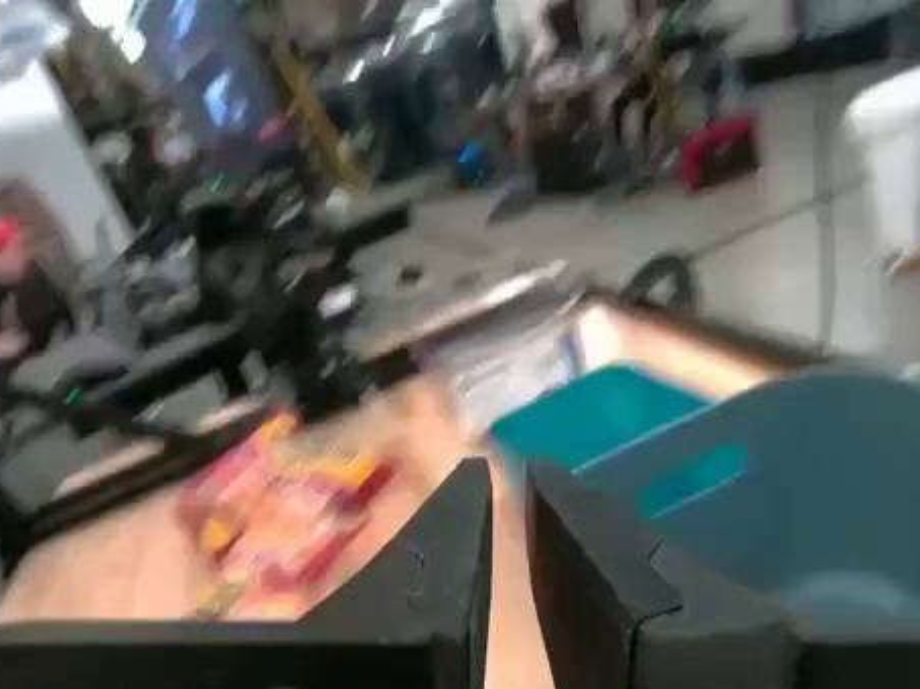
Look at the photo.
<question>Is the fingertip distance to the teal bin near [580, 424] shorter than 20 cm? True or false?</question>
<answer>False.</answer>
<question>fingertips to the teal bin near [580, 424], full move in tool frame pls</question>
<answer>8.6 cm to the right, 16.2 cm down and 36.2 cm forward.</answer>
